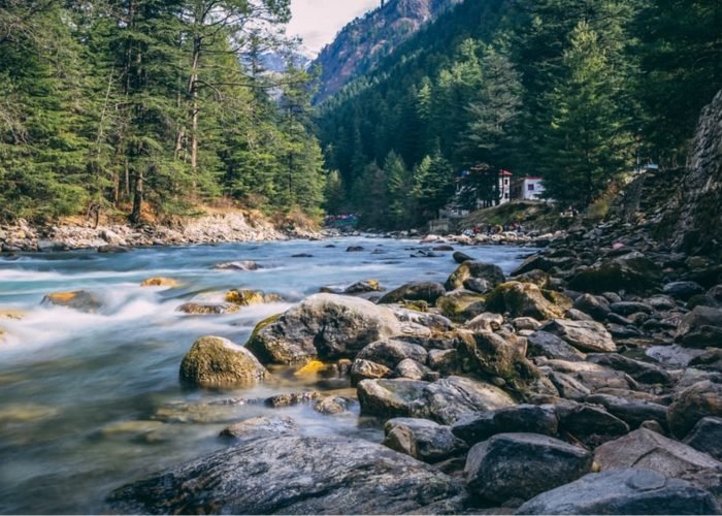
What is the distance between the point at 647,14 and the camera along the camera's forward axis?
21953 millimetres

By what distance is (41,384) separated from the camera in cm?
638

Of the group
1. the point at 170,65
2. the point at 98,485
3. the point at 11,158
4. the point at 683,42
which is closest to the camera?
the point at 98,485

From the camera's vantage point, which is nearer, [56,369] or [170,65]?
[56,369]

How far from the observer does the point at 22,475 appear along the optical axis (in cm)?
399

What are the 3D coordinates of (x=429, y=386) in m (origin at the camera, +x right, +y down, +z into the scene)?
(0.70, 1.31, 4.95)

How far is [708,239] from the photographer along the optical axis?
11.1 metres

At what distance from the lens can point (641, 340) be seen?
697 centimetres

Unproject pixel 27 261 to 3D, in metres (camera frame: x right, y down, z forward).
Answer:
(-12.80, 0.14, 18.61)

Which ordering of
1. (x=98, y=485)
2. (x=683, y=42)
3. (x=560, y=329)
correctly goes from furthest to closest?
1. (x=683, y=42)
2. (x=560, y=329)
3. (x=98, y=485)

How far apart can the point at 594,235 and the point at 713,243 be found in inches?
412

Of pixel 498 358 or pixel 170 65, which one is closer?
pixel 498 358

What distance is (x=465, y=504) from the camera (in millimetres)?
3096

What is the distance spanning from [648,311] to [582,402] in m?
4.65

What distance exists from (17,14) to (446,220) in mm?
41560

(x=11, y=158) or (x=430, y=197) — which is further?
(x=430, y=197)

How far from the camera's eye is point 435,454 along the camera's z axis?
375 cm

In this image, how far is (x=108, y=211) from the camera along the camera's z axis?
28.6m

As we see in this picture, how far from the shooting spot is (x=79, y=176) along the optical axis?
1024 inches

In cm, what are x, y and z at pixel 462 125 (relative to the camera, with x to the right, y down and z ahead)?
(1568, -2046, 7488)

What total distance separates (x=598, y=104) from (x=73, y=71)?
99.4 feet

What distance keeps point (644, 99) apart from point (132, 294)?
1913cm

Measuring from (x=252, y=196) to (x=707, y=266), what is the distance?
3951cm
